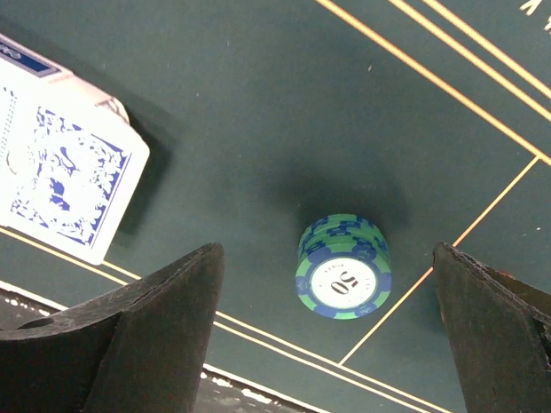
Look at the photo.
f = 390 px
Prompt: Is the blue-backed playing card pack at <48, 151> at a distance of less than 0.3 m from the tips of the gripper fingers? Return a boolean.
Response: True

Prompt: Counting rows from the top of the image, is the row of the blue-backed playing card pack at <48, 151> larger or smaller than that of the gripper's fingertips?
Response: Smaller

